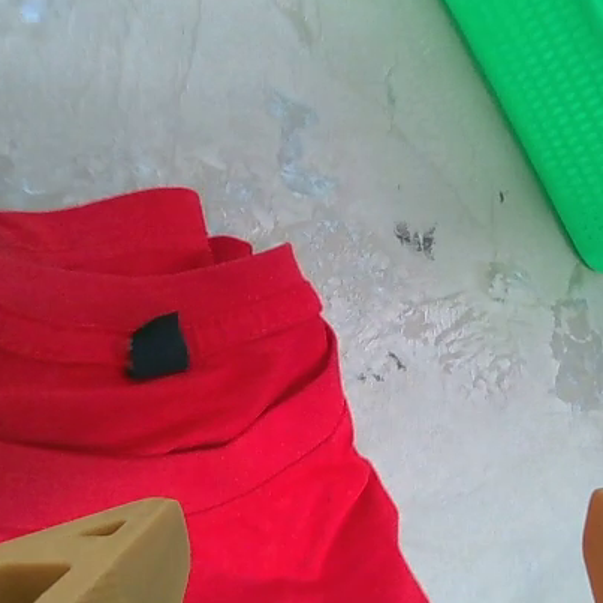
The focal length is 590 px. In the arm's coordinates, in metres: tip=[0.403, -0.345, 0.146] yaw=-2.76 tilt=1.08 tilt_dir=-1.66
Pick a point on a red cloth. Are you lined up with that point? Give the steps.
Red cloth: at (30, 433)
Going straight down, the gripper lands at: (116, 546)
Error right in the picture ≈ -0.037 m
Error up in the picture ≈ 0.024 m
Picture right, in the arm's axes = (cos(yaw), sin(yaw)) = (cos(-2.76), sin(-2.76)) = (-0.928, -0.372)
Picture up, in the arm's axes = (-sin(yaw), cos(yaw)) = (0.372, -0.928)
Move = error right × picture right + error up × picture up = -0.037 × (-0.928, -0.372) + 0.024 × (0.372, -0.928) = (0.043, -0.009) m
Goal = tip + move = (0.403, -0.345) + (0.043, -0.009) = (0.446, -0.354) m
Length of the move = √(0.043² + (-0.009)²) = 0.044 m
Lined up (within 0.02 m)? 0.044 ≥ 0.02, so no
